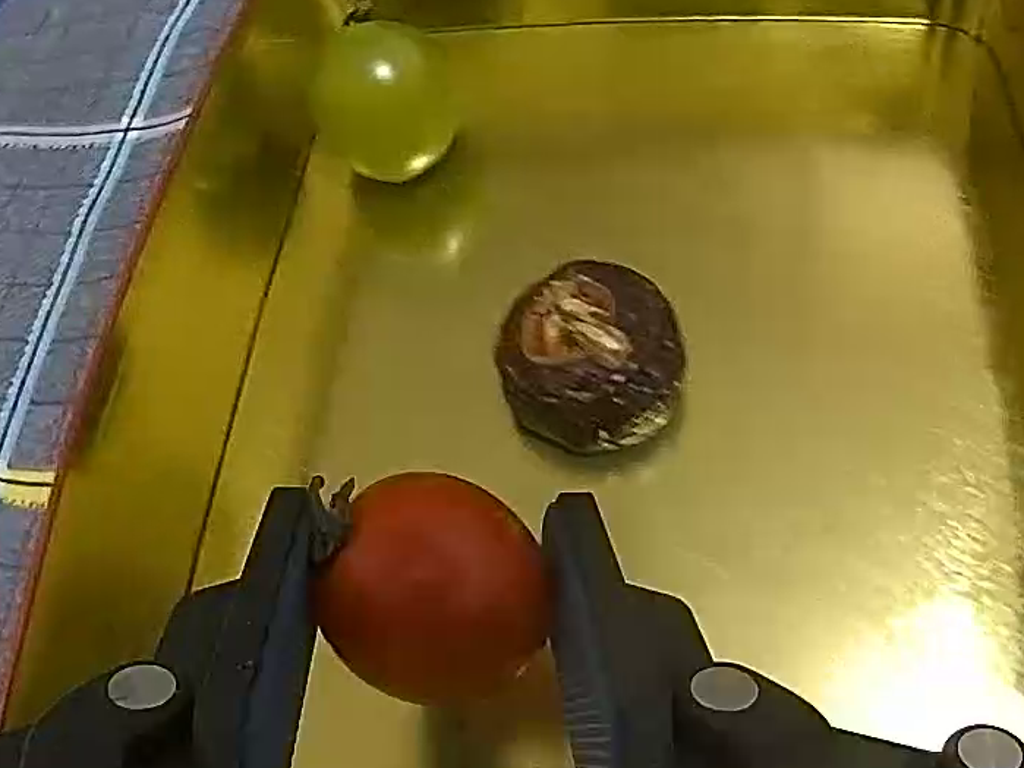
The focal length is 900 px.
Placing cropped thumbnails of the dark brown wrinkled fruit @ (589,343) and the green tomato @ (378,93) side by side in their original left-to-right order, which would be at the right end, the green tomato @ (378,93) or the dark brown wrinkled fruit @ (589,343)?
the dark brown wrinkled fruit
Applying a synthetic depth-of-field filter focused right near the lens, which would lose less detail, the dark brown wrinkled fruit @ (589,343) or the red tomato @ (435,603)?
the red tomato
Camera's view: is rightward or leftward the way to push the dark brown wrinkled fruit @ (589,343) so it ends up touching the red tomato @ (435,603)?
leftward
A laser rangefinder at the camera fires one pulse that strikes both the dark brown wrinkled fruit @ (589,343) and the red tomato @ (435,603). Does the reflection off the dark brown wrinkled fruit @ (589,343) come back earlier?
no
